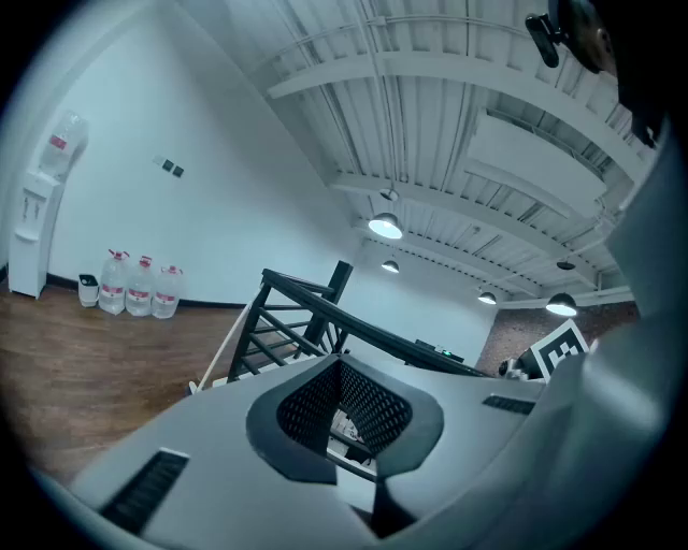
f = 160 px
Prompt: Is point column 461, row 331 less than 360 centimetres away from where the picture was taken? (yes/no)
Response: no

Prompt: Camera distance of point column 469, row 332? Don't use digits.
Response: four hundred sixty-two centimetres

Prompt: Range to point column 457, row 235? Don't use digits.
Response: three hundred seventeen centimetres

